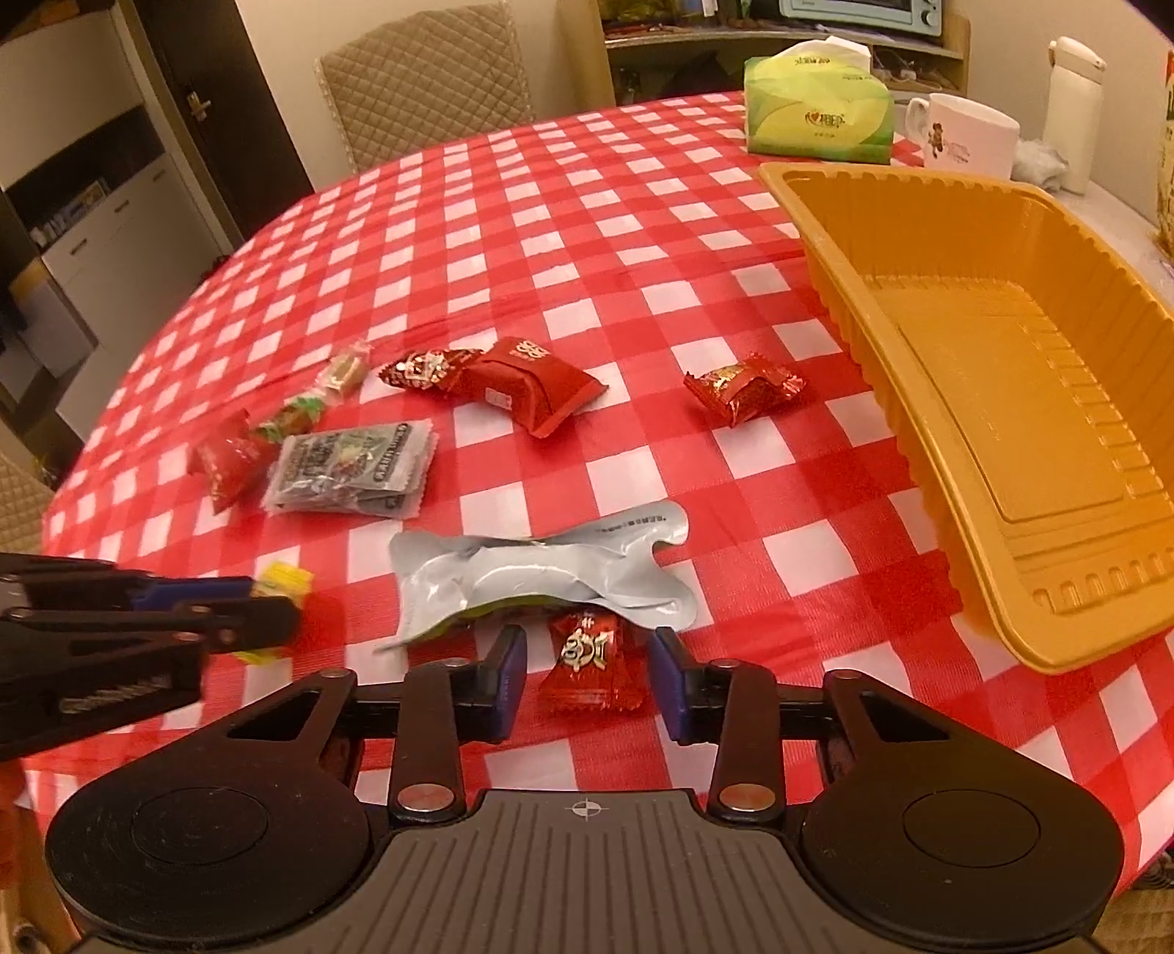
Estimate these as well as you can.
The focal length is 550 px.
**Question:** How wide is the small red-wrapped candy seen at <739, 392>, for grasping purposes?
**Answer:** 2.4 cm

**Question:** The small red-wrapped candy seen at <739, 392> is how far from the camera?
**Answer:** 21.4 cm

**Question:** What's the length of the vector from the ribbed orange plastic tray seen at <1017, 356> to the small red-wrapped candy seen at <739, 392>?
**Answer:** 17.6 cm

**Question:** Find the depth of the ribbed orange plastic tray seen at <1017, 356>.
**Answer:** 22.2 cm

